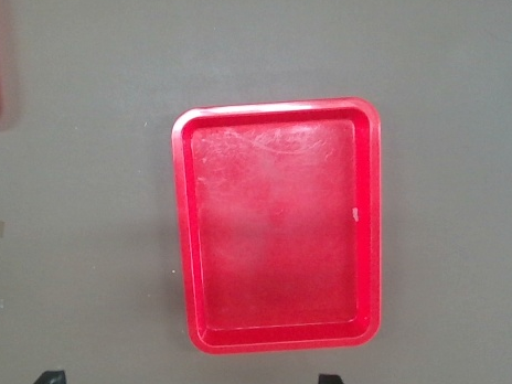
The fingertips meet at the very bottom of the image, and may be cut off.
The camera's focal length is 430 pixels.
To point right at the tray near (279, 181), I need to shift 9 cm right and 7 cm up.
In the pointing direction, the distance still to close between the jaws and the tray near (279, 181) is 42 cm.
